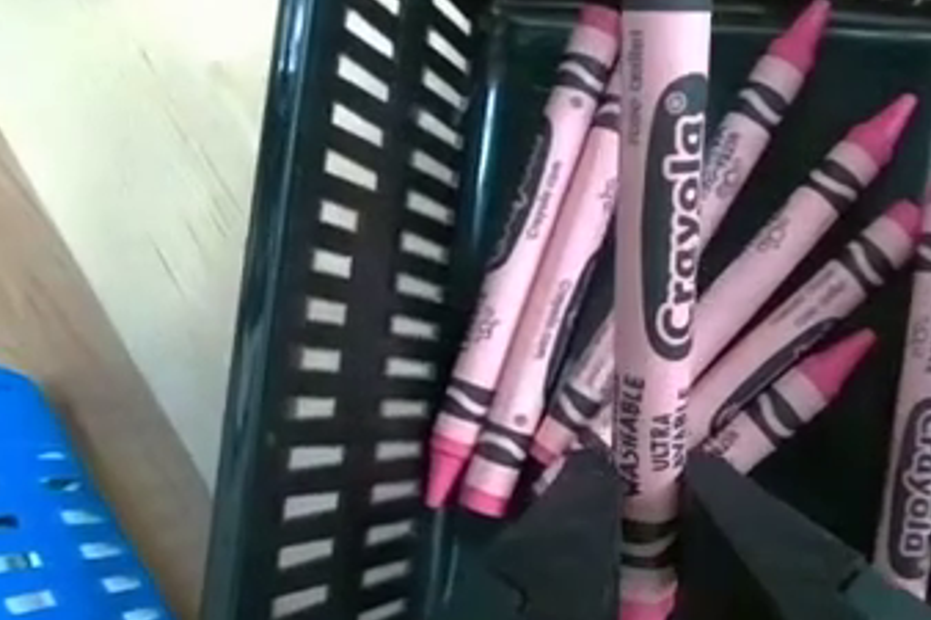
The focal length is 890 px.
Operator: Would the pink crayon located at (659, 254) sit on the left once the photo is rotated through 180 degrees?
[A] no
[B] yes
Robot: B
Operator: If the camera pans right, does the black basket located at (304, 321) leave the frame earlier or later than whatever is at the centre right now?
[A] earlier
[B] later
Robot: A
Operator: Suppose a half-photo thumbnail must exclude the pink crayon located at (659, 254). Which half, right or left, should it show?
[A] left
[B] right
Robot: A
